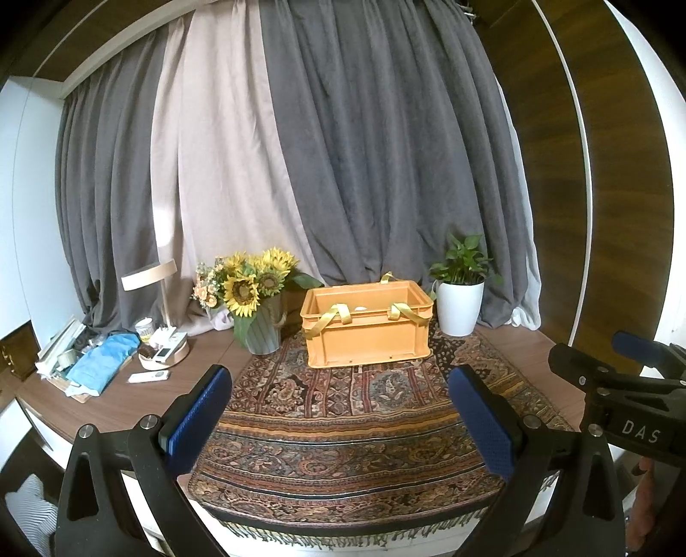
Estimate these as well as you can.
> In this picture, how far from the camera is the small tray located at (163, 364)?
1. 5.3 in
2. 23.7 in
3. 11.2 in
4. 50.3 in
2
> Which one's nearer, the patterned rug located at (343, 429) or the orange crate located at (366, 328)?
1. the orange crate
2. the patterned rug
2
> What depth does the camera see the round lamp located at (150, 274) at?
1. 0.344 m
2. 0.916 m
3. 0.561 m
3
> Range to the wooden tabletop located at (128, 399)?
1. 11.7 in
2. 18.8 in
2
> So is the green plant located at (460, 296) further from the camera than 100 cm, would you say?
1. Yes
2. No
2
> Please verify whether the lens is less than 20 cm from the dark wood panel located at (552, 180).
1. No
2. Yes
1
